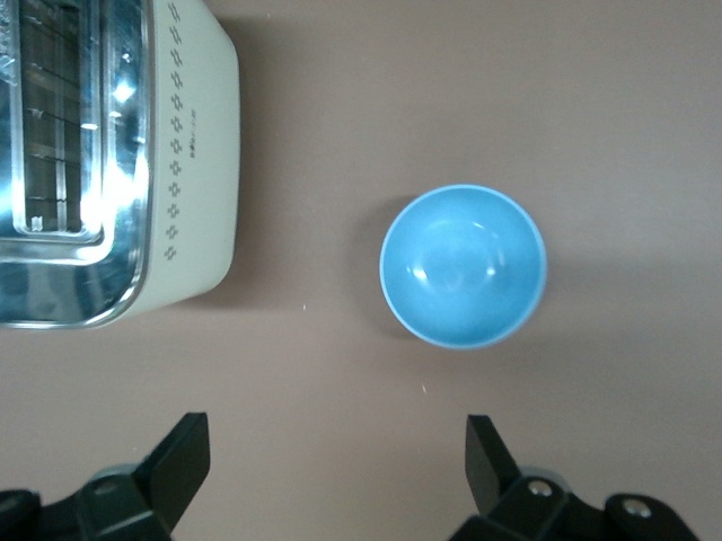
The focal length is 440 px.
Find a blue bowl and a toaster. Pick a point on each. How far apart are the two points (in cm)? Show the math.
Blue bowl: at (463, 267), depth ≈ 39.9 cm
Toaster: at (121, 89), depth ≈ 23.4 cm
Difference across the image ≈ 24.0 cm
Depth difference = 39.9 - 23.4 = 16.5 cm
Distance = sqrt(difference across the image^2 + depth difference^2) = sqrt(24.0^2 + 16.5^2) = 29.1 cm
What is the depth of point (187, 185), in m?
0.286
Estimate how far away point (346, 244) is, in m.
0.415
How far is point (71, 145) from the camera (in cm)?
27.5
